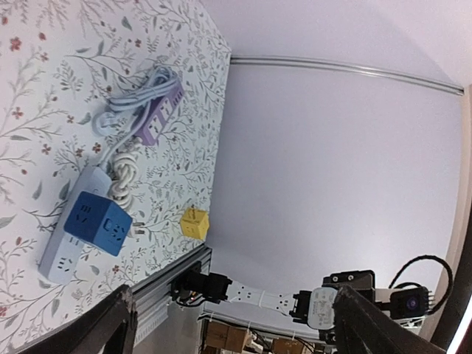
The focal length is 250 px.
Wiping the photo from its left edge toward its right edge, which gets reached sooner, the purple power strip at (163, 106) or the socket at (61, 254)?
the socket
Assuming the socket at (61, 254) and the purple power strip at (163, 106) were identical in real size, which would cover more pixels, the purple power strip at (163, 106) or the socket at (61, 254)?
the socket
Which side of the purple power strip at (163, 106) do I nudge, right or left, so it ends up farther from the middle of the image?
right
Is it true that the purple power strip at (163, 106) is closer to the camera than the socket at (61, 254)?
no
Taking image rows numbered from the bottom, is the row of the purple power strip at (163, 106) minus the row of the socket at (61, 254) negative or positive?
positive
